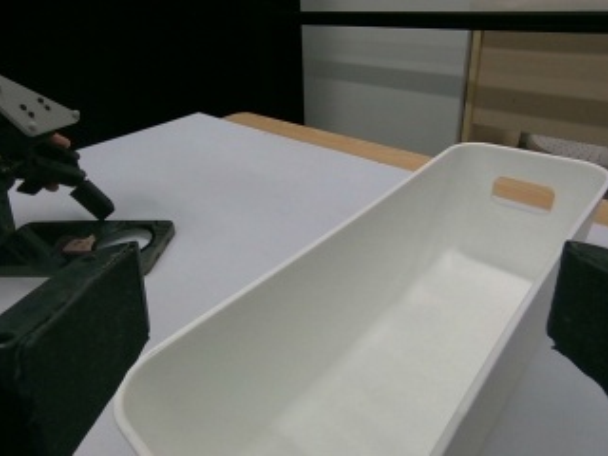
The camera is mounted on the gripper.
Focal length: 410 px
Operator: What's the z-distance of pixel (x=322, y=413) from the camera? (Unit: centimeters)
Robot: 22.4 centimeters
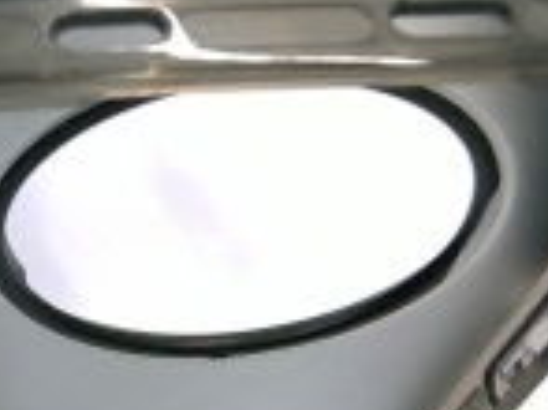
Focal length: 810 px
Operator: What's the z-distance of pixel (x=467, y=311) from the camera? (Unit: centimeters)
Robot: 8.5 centimeters
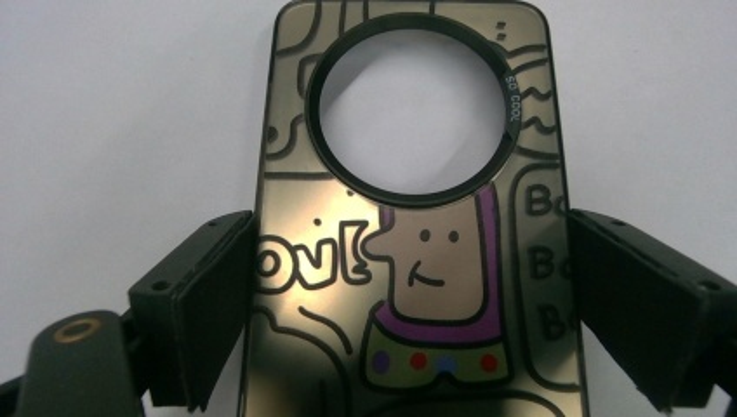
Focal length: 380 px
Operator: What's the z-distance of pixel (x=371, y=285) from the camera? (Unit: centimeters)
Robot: 8.3 centimeters
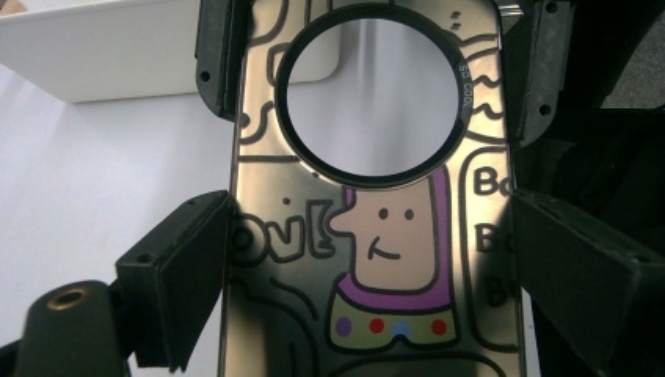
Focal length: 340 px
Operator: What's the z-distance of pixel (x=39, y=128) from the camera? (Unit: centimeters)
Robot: 31.2 centimeters
